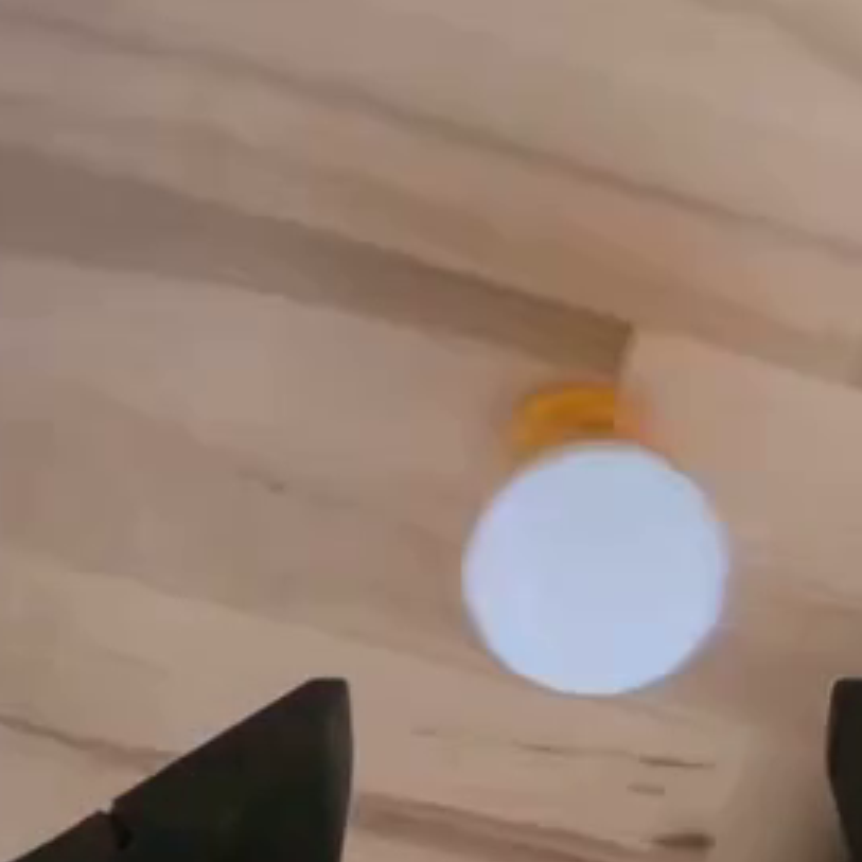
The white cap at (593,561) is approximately 2 inches in width.
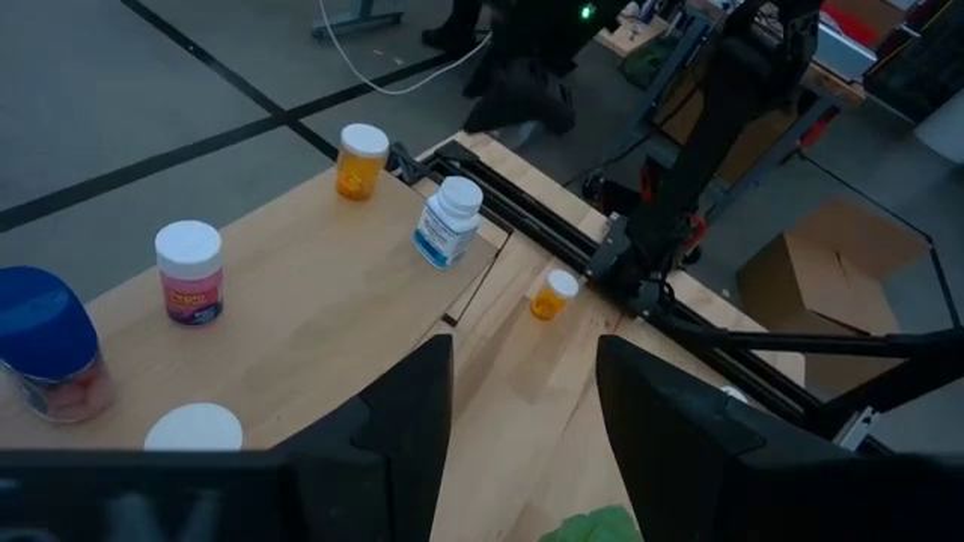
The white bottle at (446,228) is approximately 2 inches in width.
